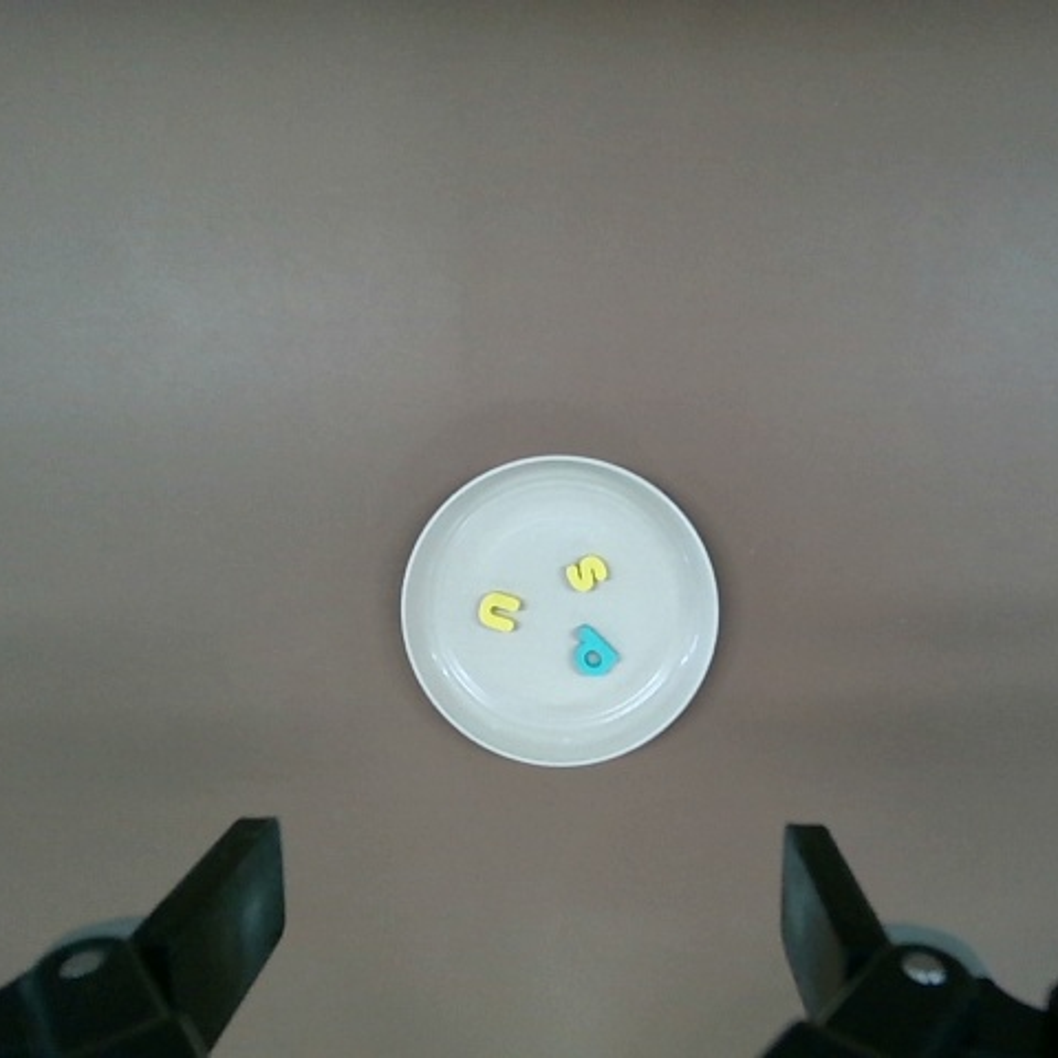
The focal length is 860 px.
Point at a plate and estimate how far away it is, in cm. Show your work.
Location: (558, 600)
Edges: (402, 611), (717, 611)
Size in the image = 717 - 402 = 315 px
Physical size ≈ 19.8 cm
Distance from the camera = focal length × physical size / size in the image = 860 × 19.8 / 315 = 54.1 cm
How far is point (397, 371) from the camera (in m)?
0.540
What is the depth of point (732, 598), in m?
0.552
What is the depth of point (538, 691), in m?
0.558
